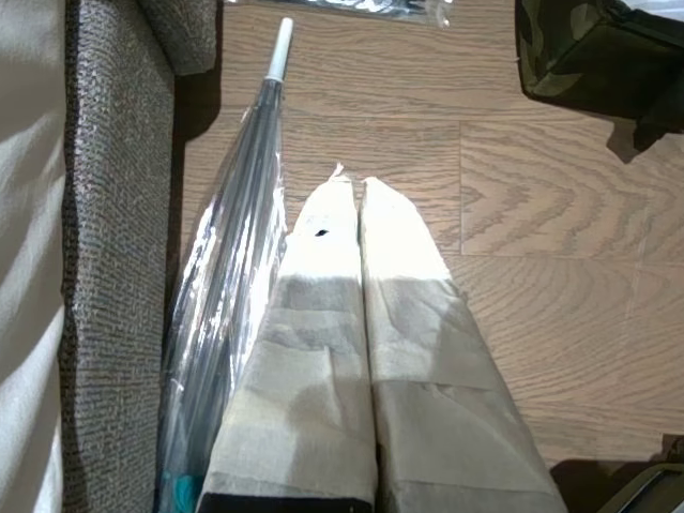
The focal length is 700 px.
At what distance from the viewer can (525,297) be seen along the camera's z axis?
2.181ft

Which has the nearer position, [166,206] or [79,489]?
[79,489]

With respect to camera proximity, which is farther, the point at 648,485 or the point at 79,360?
the point at 648,485

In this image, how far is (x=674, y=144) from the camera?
0.692 m

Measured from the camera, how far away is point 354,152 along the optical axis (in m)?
0.676

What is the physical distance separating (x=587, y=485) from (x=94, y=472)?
46.6 cm

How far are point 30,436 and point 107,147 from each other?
15.6cm

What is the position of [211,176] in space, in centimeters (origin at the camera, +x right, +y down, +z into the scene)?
(-13.0, -7.8, 67.0)

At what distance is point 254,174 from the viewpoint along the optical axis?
64.9 centimetres

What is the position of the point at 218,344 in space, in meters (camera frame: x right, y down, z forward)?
(-0.108, 0.076, 0.592)

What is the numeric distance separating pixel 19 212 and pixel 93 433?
140 millimetres

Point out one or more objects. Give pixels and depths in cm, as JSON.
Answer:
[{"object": "camouflage bag", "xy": [566, 24], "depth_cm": 59.2}, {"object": "umbrella", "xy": [233, 228], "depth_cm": 63.5}, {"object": "wooden floor", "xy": [621, 216], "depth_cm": 67.9}]

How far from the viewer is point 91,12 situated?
34.8 cm

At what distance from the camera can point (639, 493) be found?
45.1cm

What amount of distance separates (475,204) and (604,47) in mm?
179

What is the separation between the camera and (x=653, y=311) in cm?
66.9

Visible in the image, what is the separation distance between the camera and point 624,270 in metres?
0.673

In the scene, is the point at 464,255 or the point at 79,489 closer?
the point at 79,489
